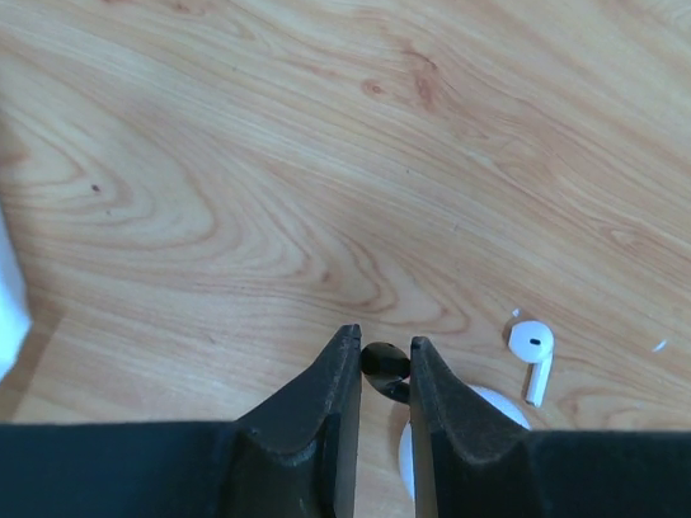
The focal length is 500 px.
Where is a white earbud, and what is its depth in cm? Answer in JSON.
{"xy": [532, 347], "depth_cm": 18.4}
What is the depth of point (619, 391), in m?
0.199
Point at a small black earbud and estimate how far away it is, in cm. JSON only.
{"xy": [386, 361], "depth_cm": 15.1}
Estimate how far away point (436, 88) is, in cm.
19.1
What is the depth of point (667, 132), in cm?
20.5
